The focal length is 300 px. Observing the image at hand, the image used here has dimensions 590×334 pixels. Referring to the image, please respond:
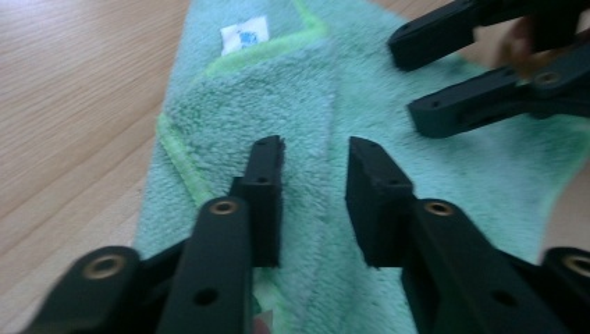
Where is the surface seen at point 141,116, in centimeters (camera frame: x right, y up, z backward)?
(-6.7, 2.2, -13.0)

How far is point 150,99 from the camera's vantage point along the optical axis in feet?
0.442

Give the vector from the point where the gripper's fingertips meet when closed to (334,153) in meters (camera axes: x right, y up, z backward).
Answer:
(0.007, 0.013, -0.011)

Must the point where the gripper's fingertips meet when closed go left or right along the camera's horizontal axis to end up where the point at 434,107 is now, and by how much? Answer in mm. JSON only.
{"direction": "right", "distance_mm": 47}

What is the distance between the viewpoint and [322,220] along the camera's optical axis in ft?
0.340

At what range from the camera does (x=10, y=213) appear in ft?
0.345

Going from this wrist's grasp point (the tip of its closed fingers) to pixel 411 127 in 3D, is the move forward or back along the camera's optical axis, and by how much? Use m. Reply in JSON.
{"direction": "forward", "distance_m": 0.028}

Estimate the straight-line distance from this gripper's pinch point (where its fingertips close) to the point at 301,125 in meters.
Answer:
0.026

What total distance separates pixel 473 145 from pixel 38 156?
18.7 cm

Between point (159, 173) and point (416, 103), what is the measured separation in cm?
10.5

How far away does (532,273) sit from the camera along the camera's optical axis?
0.061m

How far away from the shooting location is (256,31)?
5.81 inches

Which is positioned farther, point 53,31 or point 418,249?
point 53,31

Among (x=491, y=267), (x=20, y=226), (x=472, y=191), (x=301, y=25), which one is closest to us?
(x=491, y=267)

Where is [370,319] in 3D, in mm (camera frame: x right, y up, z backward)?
(24, -49, -96)

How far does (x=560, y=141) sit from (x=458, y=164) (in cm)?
6.0

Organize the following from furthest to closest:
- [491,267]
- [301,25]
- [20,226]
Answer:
1. [301,25]
2. [20,226]
3. [491,267]

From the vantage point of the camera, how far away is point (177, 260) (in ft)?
0.226

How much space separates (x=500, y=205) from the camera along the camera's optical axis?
0.124 m

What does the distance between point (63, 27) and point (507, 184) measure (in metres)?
0.218

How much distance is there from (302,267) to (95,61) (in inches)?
5.19

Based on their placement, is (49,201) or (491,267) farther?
(49,201)

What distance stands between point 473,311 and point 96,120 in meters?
0.143

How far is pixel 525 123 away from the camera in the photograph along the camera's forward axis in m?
0.151

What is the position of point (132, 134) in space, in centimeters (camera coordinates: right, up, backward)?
(-6.8, 1.4, -12.6)

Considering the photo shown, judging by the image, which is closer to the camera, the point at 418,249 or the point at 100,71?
the point at 418,249

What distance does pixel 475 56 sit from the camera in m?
0.184
